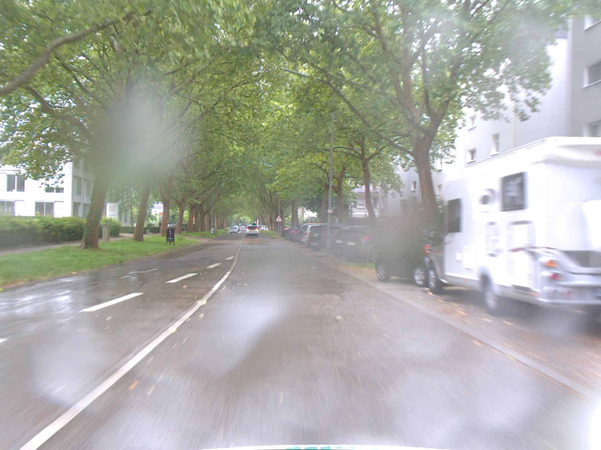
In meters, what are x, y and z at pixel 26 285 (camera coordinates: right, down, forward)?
(-7.55, 1.60, 16.74)

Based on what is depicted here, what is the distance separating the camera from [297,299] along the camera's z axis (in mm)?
13314

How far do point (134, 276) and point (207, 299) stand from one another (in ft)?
23.7

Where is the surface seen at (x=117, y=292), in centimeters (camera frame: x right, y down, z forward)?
(-451, 159, 1496)

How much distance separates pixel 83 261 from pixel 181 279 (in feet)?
33.7

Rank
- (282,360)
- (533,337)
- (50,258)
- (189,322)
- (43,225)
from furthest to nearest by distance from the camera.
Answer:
(43,225)
(50,258)
(189,322)
(533,337)
(282,360)

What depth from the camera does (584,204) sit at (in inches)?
342

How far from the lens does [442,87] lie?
20381 mm

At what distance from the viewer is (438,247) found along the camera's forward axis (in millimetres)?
13931

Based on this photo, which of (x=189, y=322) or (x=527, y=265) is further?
(x=189, y=322)

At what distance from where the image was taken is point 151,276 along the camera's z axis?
19.8m

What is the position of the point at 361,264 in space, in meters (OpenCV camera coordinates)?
(2.38, 1.46, 23.62)

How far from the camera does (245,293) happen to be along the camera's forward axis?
14349mm

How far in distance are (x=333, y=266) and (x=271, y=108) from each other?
2052cm

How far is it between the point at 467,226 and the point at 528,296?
2.89 m

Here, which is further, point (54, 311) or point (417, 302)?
point (417, 302)

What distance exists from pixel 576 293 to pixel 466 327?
174 centimetres

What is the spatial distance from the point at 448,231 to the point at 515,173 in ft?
11.5

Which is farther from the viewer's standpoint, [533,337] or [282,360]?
[533,337]

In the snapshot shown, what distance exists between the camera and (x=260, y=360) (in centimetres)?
711

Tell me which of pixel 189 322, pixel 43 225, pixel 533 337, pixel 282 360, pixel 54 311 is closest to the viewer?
pixel 282 360

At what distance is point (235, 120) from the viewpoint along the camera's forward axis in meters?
51.8

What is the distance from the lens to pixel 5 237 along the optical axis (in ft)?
106
